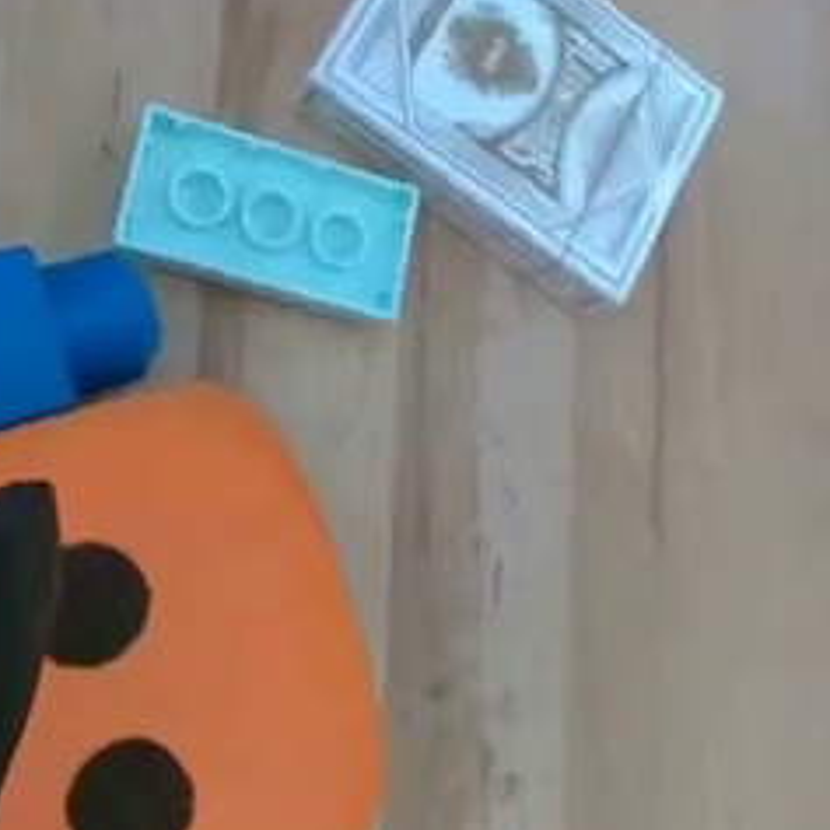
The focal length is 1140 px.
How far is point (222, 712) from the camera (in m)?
0.158
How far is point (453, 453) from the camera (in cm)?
26.6
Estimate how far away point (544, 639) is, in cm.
26.7
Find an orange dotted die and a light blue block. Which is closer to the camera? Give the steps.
Orange dotted die: at (190, 793), depth ~ 15.4 cm
Light blue block: at (253, 215), depth ~ 24.9 cm
Compare the depths: 15.4 < 24.9
Closer: orange dotted die
